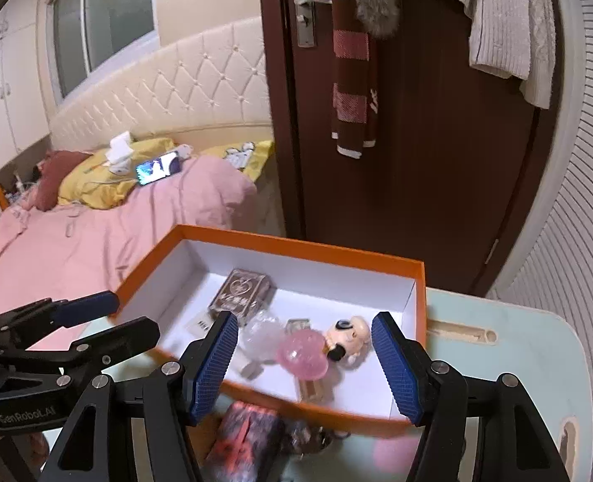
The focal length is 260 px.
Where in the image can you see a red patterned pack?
(245,444)

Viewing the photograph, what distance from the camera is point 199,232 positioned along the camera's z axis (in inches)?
9.49

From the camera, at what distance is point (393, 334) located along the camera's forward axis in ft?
0.294

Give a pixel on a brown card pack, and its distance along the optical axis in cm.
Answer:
(241,295), 22.6 cm

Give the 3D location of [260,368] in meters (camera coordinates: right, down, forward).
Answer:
(-0.029, 0.102, 0.188)

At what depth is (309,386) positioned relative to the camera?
161 millimetres

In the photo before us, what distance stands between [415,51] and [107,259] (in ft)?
2.728

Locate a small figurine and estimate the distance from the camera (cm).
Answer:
[348,339], 17.3 cm

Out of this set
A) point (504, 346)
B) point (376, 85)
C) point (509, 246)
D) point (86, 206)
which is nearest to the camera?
point (504, 346)

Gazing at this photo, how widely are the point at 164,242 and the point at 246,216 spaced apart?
0.422m

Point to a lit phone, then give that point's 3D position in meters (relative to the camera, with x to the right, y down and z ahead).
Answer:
(157,169), at (-0.448, -0.235, 0.725)

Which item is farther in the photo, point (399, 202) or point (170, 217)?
point (399, 202)

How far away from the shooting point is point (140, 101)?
0.767 m

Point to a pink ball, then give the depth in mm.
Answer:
[302, 353], 164 mm

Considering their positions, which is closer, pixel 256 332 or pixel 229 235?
pixel 256 332

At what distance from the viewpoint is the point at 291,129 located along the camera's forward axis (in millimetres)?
674

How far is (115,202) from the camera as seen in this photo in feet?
2.124

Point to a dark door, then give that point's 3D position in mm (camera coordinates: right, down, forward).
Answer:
(409,137), at (288, -268, 579)

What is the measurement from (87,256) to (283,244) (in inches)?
22.15

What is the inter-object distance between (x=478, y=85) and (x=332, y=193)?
0.536 metres

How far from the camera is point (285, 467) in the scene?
0.411 ft

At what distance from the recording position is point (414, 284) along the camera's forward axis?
190 millimetres

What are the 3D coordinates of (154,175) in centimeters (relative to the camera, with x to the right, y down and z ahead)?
(-45.9, -21.5, 72.5)
